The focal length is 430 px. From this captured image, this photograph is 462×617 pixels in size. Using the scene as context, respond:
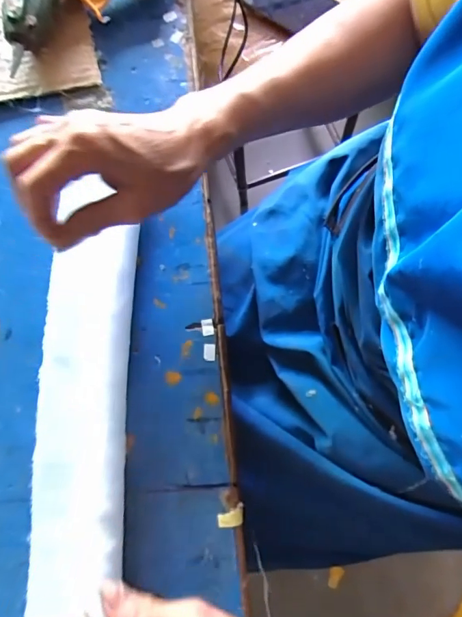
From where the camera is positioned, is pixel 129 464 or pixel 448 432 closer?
pixel 448 432

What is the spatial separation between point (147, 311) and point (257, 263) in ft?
0.373

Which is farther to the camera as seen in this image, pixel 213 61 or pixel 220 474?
pixel 213 61

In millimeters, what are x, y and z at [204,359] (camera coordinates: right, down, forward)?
(-19, 37, 324)

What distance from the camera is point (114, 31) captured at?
0.381 meters

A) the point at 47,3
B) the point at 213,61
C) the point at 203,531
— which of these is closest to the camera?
the point at 203,531

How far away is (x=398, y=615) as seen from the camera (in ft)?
3.035

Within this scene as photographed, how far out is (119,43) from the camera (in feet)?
1.236

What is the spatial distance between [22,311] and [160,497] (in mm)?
173

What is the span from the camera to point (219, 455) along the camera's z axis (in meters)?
0.314

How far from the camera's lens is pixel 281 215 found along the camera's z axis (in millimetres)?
399

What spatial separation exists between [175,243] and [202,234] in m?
0.022

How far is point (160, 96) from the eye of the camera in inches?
14.25

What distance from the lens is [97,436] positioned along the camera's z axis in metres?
0.305

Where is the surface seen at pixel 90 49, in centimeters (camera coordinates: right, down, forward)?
(-12.0, -22.4, 37.0)

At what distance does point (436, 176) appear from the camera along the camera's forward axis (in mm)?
199

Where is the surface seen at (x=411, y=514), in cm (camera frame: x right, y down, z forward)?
(14.2, 16.0, 33.4)

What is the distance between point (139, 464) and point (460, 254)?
0.253 meters

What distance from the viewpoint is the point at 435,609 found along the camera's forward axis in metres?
0.923

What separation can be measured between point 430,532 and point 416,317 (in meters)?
0.227

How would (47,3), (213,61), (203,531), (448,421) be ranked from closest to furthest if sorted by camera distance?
1. (448,421)
2. (203,531)
3. (47,3)
4. (213,61)

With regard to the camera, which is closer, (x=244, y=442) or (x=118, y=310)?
(x=118, y=310)

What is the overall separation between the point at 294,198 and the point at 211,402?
0.202 m
